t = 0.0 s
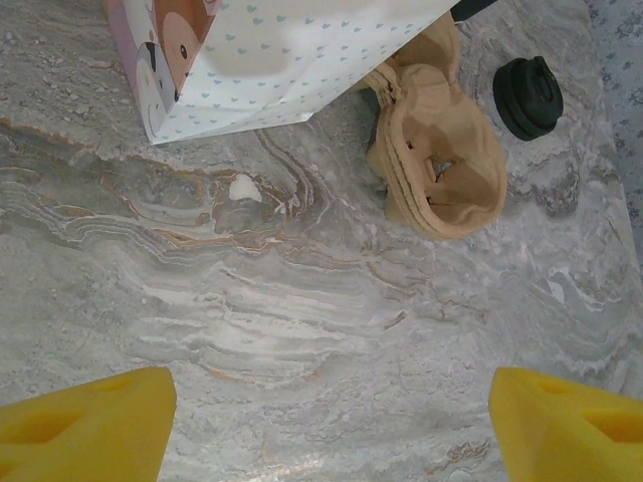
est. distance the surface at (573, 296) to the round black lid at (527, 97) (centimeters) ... 22.7
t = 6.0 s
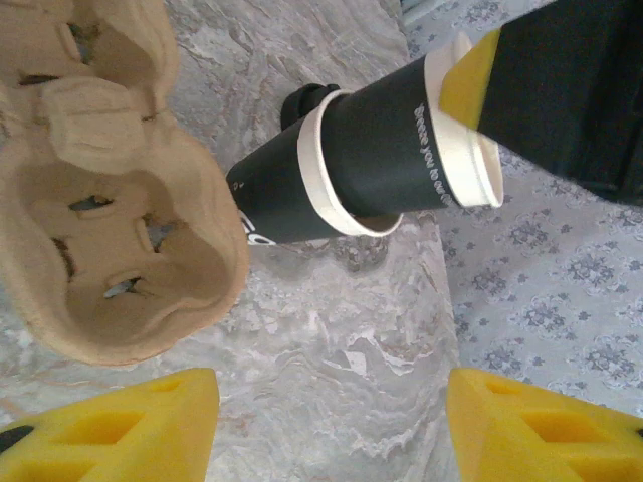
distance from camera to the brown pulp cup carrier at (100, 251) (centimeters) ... 20.0
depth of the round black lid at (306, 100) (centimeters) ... 33.8
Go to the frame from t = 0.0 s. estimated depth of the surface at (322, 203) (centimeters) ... 28.1
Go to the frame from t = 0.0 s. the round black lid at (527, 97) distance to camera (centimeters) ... 40.4
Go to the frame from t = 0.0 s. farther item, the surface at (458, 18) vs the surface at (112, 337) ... surface at (458, 18)
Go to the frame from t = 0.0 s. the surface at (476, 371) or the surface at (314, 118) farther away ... surface at (476, 371)
